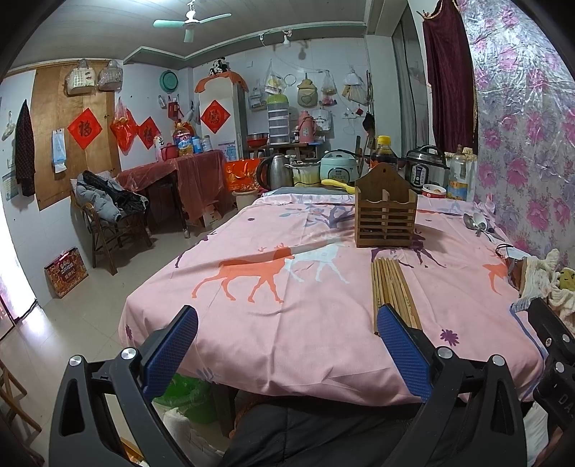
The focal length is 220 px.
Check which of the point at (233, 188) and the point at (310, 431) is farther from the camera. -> point at (233, 188)
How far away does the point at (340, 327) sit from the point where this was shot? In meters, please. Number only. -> 0.30
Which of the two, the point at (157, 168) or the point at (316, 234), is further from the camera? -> point at (157, 168)
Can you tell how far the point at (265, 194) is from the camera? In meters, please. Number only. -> 1.22
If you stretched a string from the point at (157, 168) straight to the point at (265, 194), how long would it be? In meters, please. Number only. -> 1.10
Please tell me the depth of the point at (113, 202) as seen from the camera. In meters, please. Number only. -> 1.38
